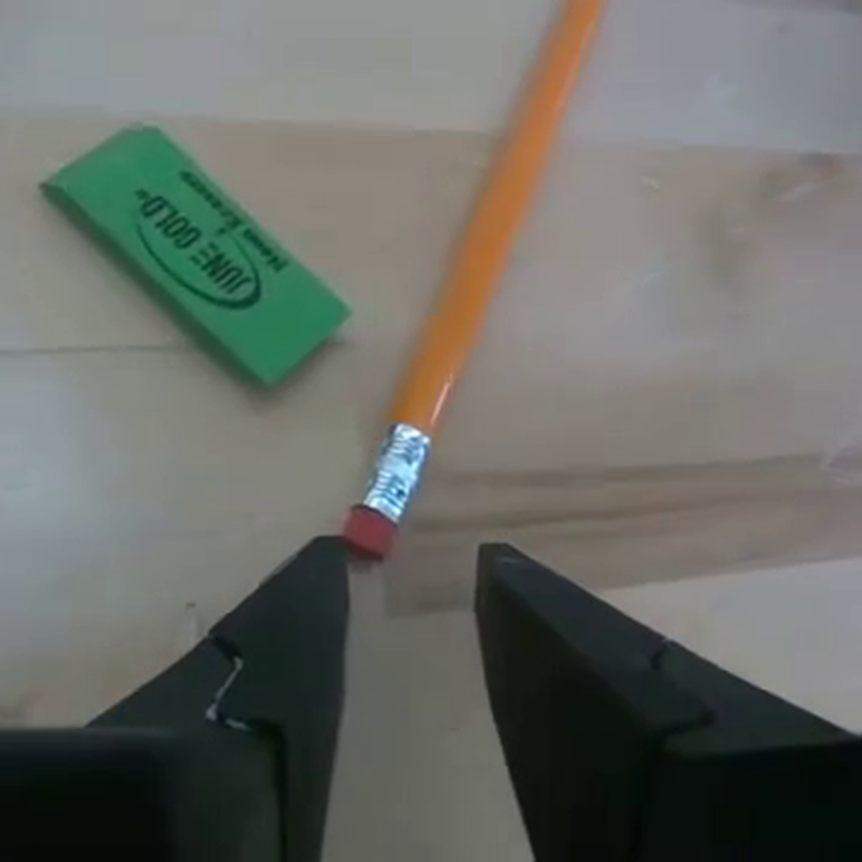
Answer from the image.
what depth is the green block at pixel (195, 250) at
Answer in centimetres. 11.0
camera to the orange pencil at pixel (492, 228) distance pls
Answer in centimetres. 12.7
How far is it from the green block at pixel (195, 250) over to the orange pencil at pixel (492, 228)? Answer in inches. 1.9
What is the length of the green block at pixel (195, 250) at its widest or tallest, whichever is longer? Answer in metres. 0.042
